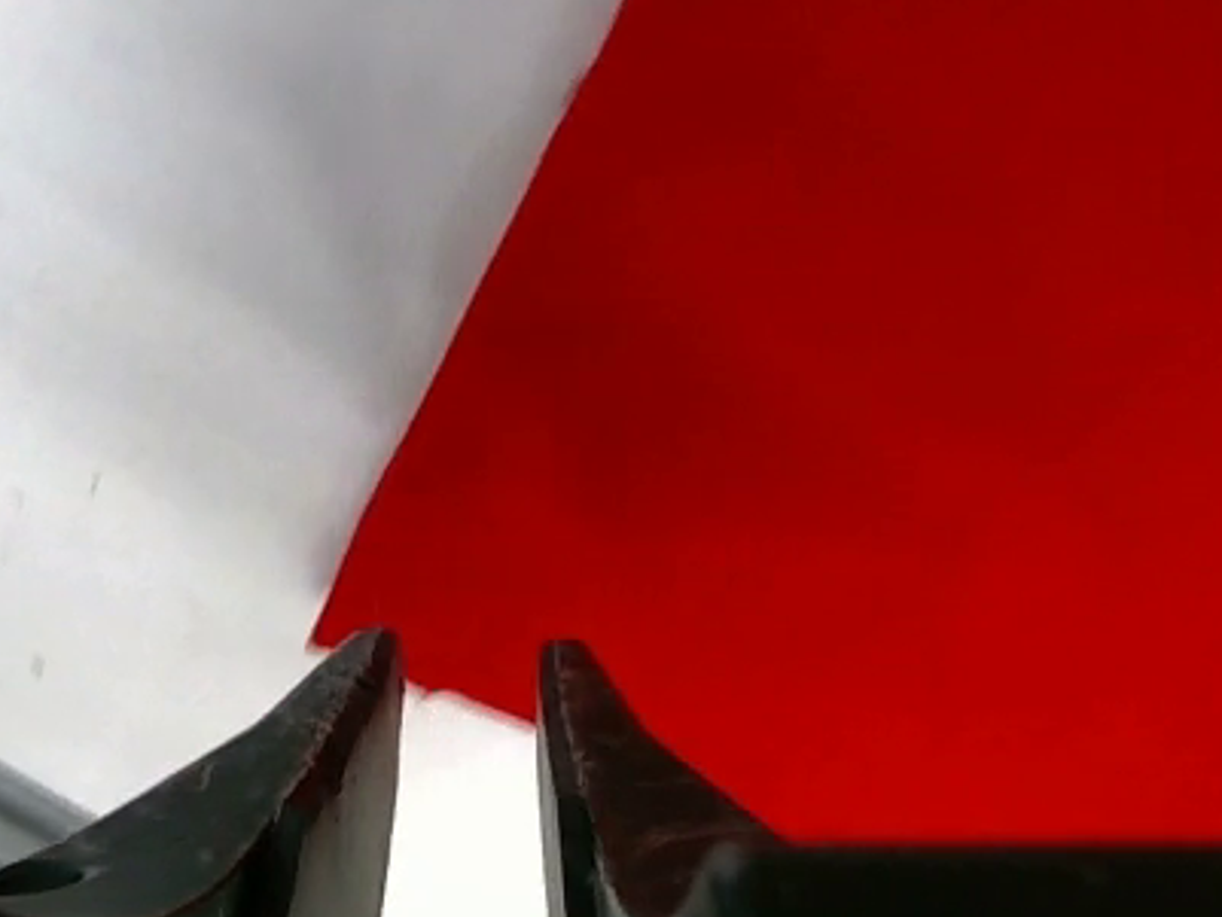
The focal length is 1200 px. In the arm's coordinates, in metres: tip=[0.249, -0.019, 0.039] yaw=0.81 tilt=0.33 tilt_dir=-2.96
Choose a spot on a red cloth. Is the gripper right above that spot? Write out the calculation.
Red cloth: pixel (973, 373)
Spot straight below the gripper: (523, 528)
Offset right in the picture ≈ 0.052 m
Offset up in the picture ≈ 0.037 m
Picture right, in the arm's axes = (cos(yaw), sin(yaw)) = (cos(0.81), sin(0.81)) = (0.689, 0.724)
Picture up, in the arm's axes = (-sin(yaw), cos(yaw)) = (-0.724, 0.689)
Move = offset right · picture right + offset up · picture up = 0.052 · (0.689, 0.724) + 0.037 · (-0.724, 0.689) = (0.009, 0.063) m
Goal = tip + move = (0.249, -0.019) + (0.009, 0.063) = (0.258, 0.044) m
Distance to move = √(0.009² + 0.063²) = 0.064 m
Lined up (within 0.02 m)? 0.064 ≥ 0.02, so no
